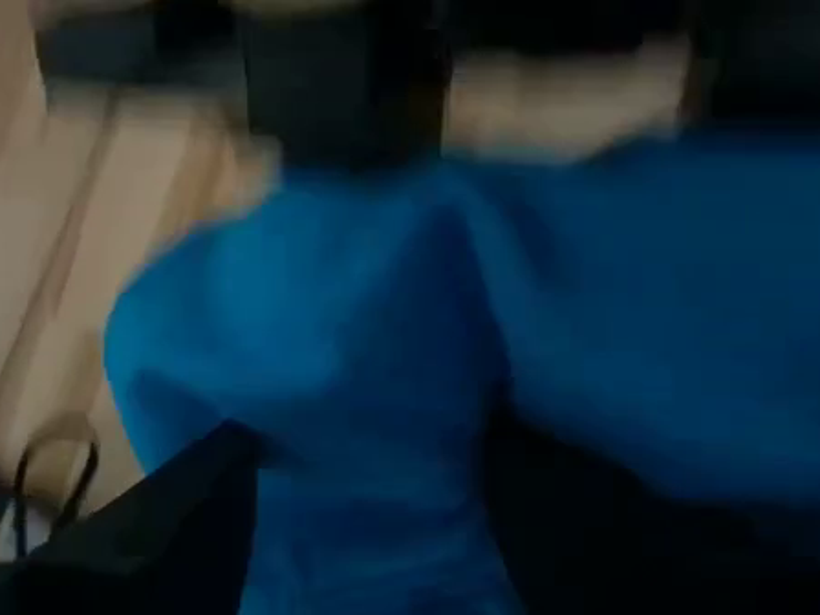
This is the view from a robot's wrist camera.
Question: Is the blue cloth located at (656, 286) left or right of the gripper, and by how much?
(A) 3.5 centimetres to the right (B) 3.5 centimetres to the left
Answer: (A)

